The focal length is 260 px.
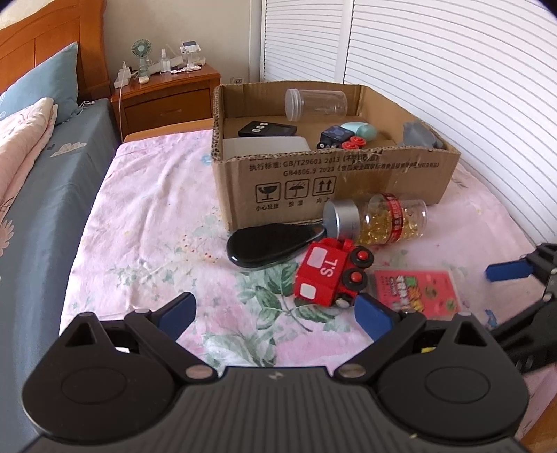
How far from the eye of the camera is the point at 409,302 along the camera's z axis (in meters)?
0.18

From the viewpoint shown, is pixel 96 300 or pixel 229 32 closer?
pixel 96 300

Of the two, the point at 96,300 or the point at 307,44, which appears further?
the point at 307,44

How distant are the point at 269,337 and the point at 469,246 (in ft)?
0.78

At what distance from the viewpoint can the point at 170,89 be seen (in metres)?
0.87

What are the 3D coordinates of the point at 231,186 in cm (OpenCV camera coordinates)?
(-3.3, -3.6, 19.4)

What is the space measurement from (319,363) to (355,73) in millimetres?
793

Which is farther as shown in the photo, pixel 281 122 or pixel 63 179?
pixel 63 179

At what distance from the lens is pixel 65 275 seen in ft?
1.09

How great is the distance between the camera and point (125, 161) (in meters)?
0.32

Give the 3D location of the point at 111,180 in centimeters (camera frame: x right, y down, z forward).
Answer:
(-21.8, -7.1, 28.9)

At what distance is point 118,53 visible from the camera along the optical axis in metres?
0.89

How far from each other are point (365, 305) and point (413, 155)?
0.16m

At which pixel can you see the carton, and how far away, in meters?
(334, 178), 0.208 meters

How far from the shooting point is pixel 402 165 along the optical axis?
212mm

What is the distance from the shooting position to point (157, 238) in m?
0.23

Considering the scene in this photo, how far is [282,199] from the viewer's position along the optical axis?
21.4 cm

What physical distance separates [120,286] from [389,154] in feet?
0.84
